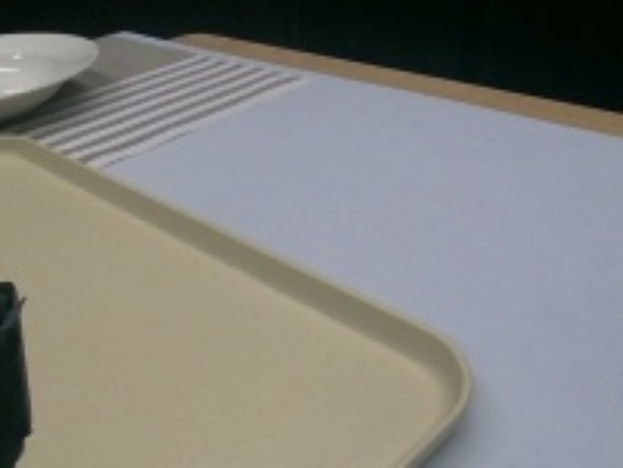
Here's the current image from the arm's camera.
Q: Estimate the distance between the camera and the point at [137, 128]. [millimetres]
A: ~483 mm
Q: Find the depth of the point at [159, 274]. [millimetres]
A: ~314 mm
Q: how far is it the point at [7, 88] to the point at [159, 274]
[millimetres]
A: ~338 mm
Q: Calculate the distance from the point at [342, 227] to the point at [612, 218]. [millimetres]
A: ~139 mm
Q: The point at [172, 196] is how far from the point at [305, 308], in millimetres?
A: ~138 mm
Q: Quick one: the point at [7, 88] or the point at [342, 227], which is farther out from the camera?
A: The point at [7, 88]
Q: How far away does the point at [172, 196] sit from the point where this was shot, in millimetres?
A: ~388 mm
